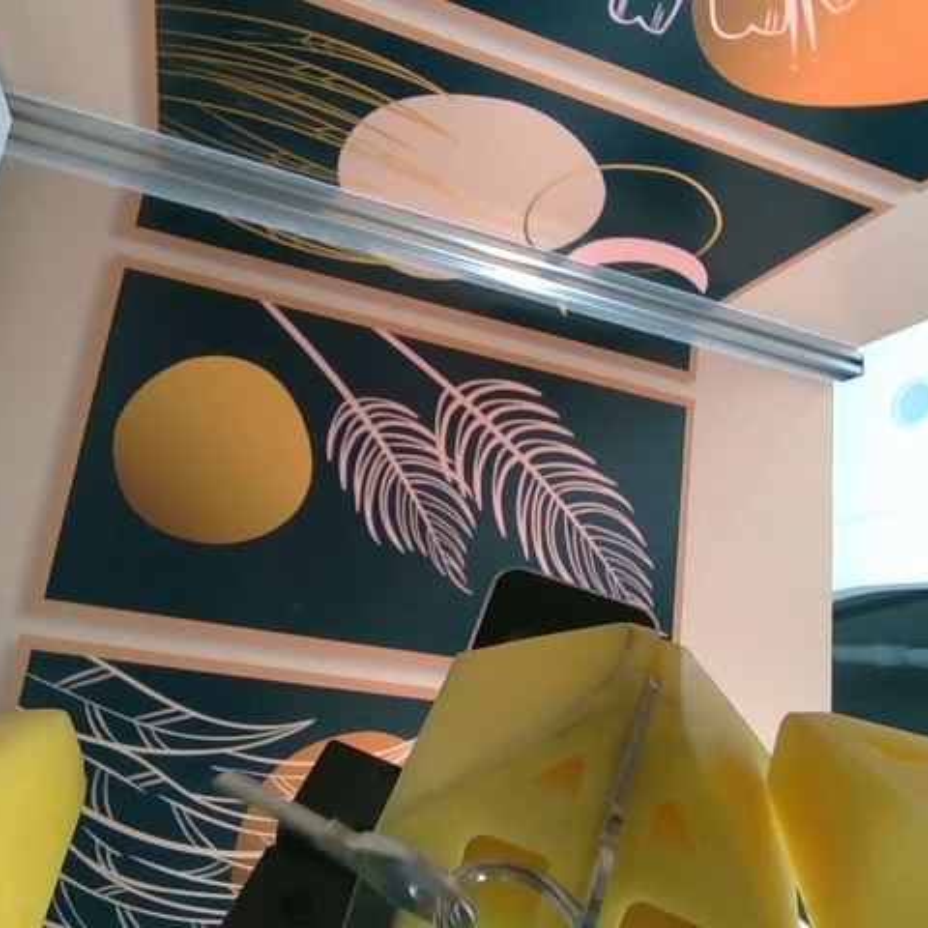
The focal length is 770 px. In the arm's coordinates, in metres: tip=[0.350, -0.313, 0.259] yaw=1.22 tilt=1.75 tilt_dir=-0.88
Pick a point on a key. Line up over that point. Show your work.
Key: pixel (306, 822)
Spot straight below the gripper: (425, 746)
Gap right in the picture: about -0.060 m
Gap up in the picture: about 0.001 m
Picture right, in the arm's axes = (cos(yaw), sin(yaw)) = (cos(1.22), sin(1.22)) = (0.344, 0.939)
Picture up, in the arm's axes = (-sin(yaw), cos(yaw)) = (-0.939, 0.344)
Move = gap right * picture right + gap up * picture up = -0.060 * (0.344, 0.939) + 0.001 * (-0.939, 0.344) = (-0.022, -0.056) m
Target = tip + move = (0.350, -0.313) + (-0.022, -0.056) = (0.328, -0.369) m
Distance to move = sqrt((-0.022)^2 + (-0.056)^2) = 0.060 m
Lined up before the move (within 0.02 m)? 0.060 >= 0.02, so no
